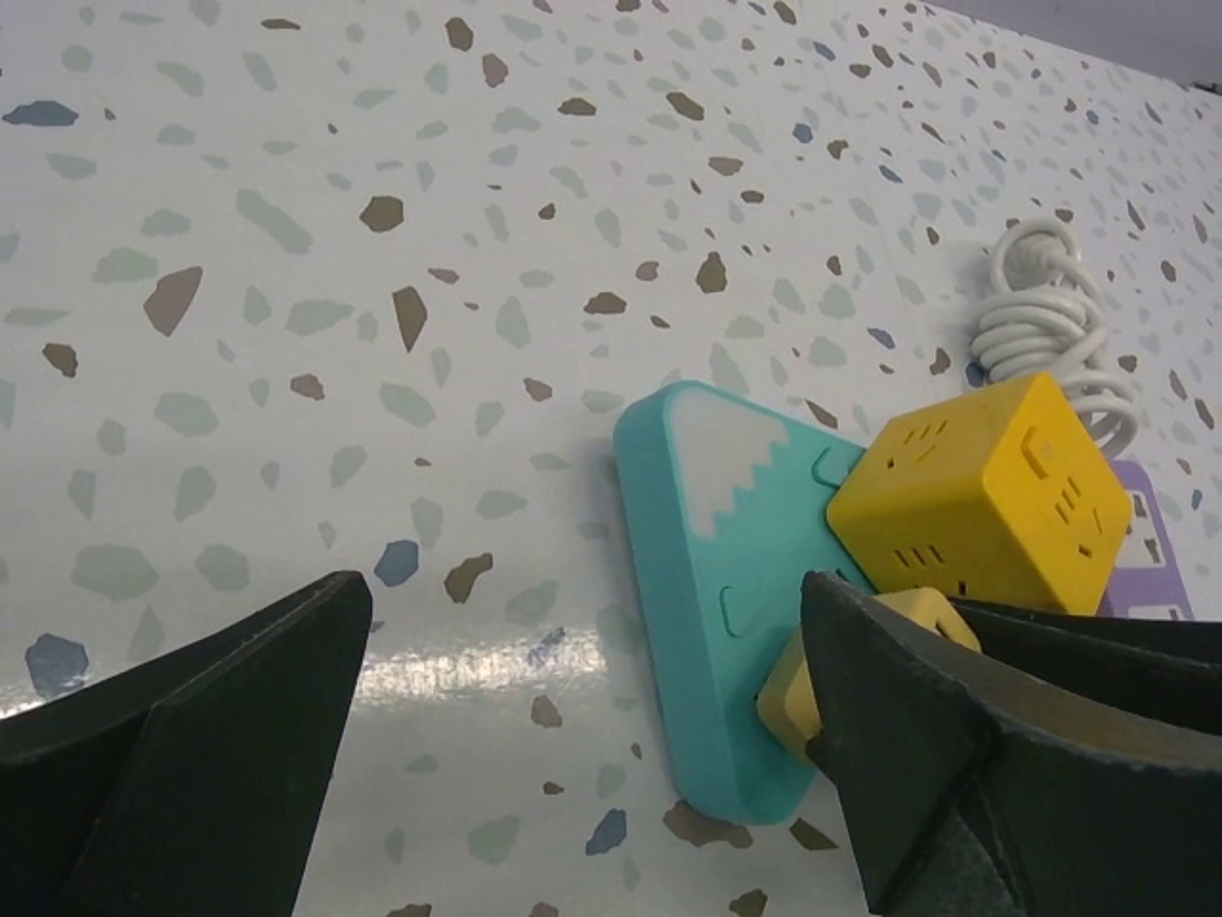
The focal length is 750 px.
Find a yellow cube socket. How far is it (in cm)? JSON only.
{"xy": [982, 495], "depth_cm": 20.0}
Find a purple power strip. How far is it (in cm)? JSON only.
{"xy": [1142, 587], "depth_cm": 29.8}
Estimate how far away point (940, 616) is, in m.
0.186
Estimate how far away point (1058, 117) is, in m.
0.516
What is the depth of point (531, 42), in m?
0.345
